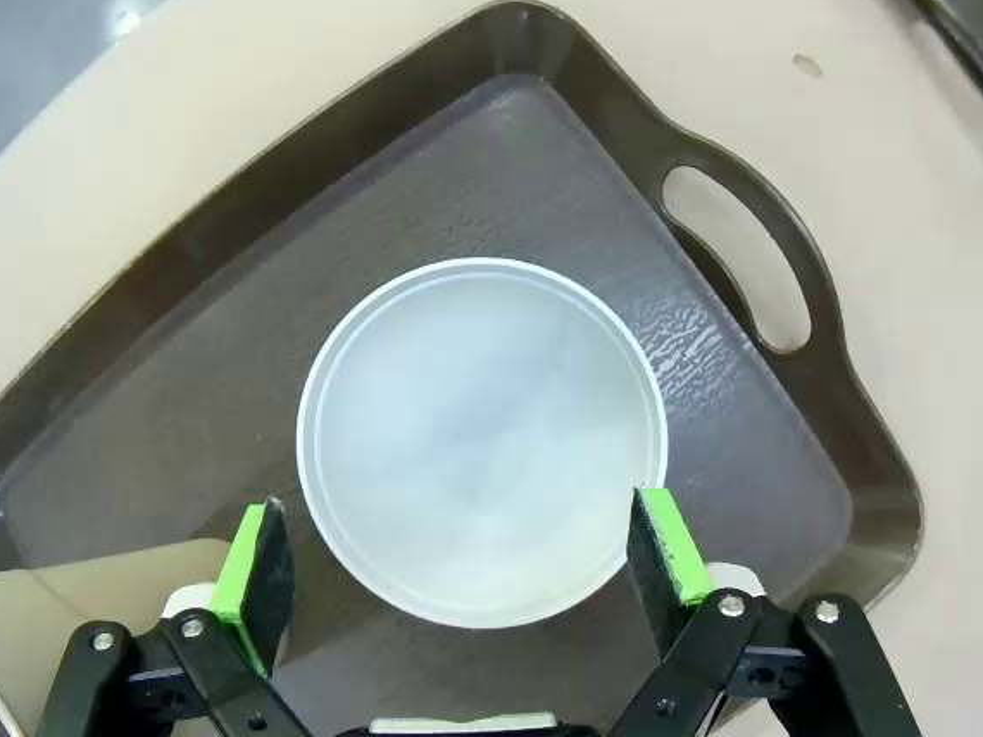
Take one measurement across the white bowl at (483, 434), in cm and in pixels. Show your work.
True span ≈ 11.3 cm
Opposite edges: (394, 604), (563, 278)
Span in the image = √((563 − 394)² + (604 − 278)²) = 367 px
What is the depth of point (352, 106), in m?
0.235
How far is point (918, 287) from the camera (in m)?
0.239
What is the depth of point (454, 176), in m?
0.252
